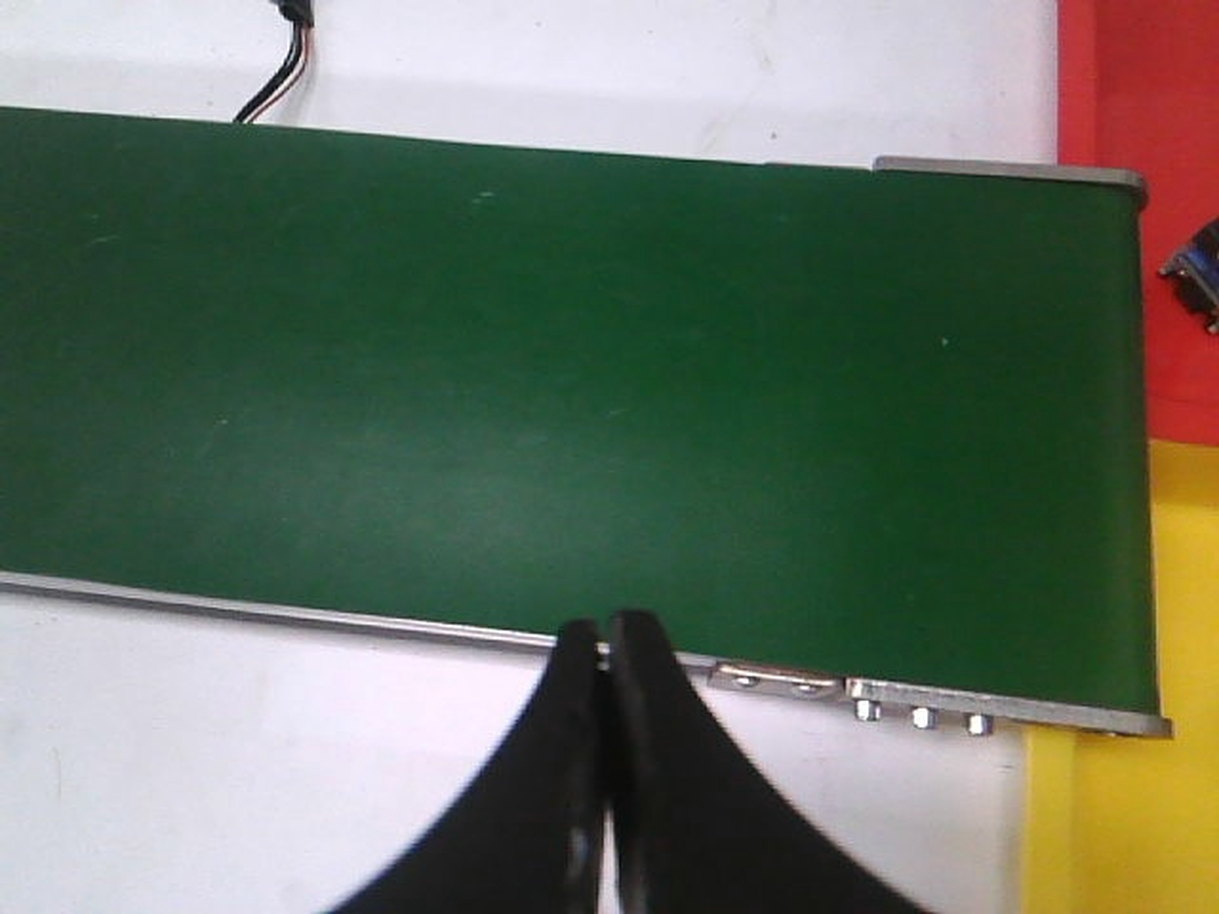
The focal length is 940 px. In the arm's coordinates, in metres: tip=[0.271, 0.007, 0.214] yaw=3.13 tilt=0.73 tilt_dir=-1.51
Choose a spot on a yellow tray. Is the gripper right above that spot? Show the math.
Yellow tray: pixel (1128, 821)
Where the gripper would land: (661, 744)
Error right in the image ≈ 0.139 m
Error up in the image ≈ -0.020 m
Image right, in the arm's axes = (cos(yaw), sin(yaw)) = (cos(3.13), sin(3.13)) = (-1.000, 0.012)
Image up, in the arm's axes = (-sin(yaw), cos(yaw)) = (-0.012, -1.000)
Move = error right · image right + error up · image up = 0.139 · (-1.000, 0.012) + (-0.020) · (-0.012, -1.000) = (-0.139, 0.022) m
New position = tip + move = (0.271, 0.007) + (-0.139, 0.022) = (0.132, 0.029) m
Distance to move = √((-0.139)² + 0.022²) = 0.141 m
Lined up (within 0.02 m)? 0.141 ≥ 0.02, so no
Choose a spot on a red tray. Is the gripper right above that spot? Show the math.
Red tray: pixel (1143, 79)
Where the gripper would land: (661, 744)
Error right in the image ≈ 0.194 m
Error up in the image ≈ 0.247 m
Image right, in the arm's axes = (cos(yaw), sin(yaw)) = (cos(3.13), sin(3.13)) = (-1.000, 0.012)
Image up, in the arm's axes = (-sin(yaw), cos(yaw)) = (-0.012, -1.000)
Move = error right · image right + error up · image up = 0.194 · (-1.000, 0.012) + 0.247 · (-0.012, -1.000) = (-0.197, -0.245) m
New position = tip + move = (0.271, 0.007) + (-0.197, -0.245) = (0.074, -0.238) m
Distance to move = √((-0.197)² + (-0.245)²) = 0.314 m
Lined up (within 0.02 m)? 0.314 ≥ 0.02, so no
